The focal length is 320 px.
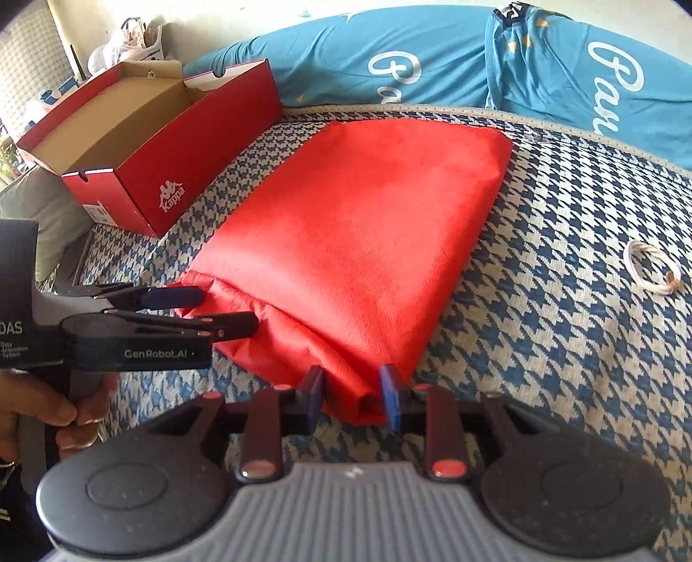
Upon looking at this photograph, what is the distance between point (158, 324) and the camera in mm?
158

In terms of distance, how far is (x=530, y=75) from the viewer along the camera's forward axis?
28.8cm

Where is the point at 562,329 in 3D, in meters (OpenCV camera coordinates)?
(0.139, 0.020, 0.181)

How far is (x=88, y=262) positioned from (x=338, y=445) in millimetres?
460

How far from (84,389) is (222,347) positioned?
109 millimetres

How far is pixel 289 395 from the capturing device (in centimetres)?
10.4

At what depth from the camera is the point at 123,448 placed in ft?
0.173

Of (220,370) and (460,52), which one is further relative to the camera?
(460,52)

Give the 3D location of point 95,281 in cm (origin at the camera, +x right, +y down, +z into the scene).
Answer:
(-34.3, -2.4, 32.6)

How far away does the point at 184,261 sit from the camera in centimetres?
31.5

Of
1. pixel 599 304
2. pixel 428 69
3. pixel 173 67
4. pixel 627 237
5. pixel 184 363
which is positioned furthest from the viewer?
pixel 173 67

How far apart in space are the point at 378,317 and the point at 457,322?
0.053 m

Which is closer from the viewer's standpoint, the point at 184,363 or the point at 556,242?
the point at 184,363

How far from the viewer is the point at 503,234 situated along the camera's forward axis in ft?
0.788

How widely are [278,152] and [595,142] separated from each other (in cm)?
42.5

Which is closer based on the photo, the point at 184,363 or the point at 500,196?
the point at 184,363

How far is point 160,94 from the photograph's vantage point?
1.491 feet

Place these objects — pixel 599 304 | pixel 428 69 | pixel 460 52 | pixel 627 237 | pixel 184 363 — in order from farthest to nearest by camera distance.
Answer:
1. pixel 428 69
2. pixel 460 52
3. pixel 627 237
4. pixel 599 304
5. pixel 184 363

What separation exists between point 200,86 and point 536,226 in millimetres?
644

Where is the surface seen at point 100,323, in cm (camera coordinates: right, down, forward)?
(-13.3, 1.3, 13.0)

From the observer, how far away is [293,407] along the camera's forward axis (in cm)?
9.9

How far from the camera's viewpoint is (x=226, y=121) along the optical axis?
39.5cm

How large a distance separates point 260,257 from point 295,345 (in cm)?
9.8
